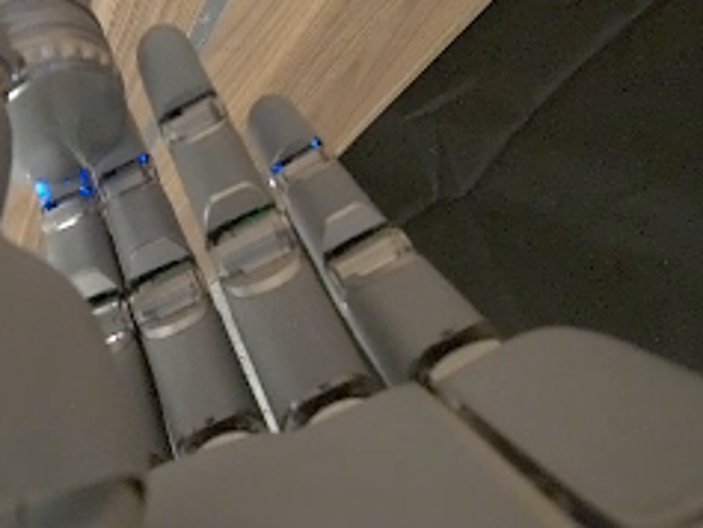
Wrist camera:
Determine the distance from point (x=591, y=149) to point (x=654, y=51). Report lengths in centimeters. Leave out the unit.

7.1

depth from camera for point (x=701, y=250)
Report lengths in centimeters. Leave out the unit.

52.9

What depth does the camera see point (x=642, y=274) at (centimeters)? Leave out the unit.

56.0

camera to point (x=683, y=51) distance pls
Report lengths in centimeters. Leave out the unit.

51.5

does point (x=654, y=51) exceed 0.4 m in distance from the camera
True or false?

true

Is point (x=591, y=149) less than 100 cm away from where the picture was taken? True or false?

true

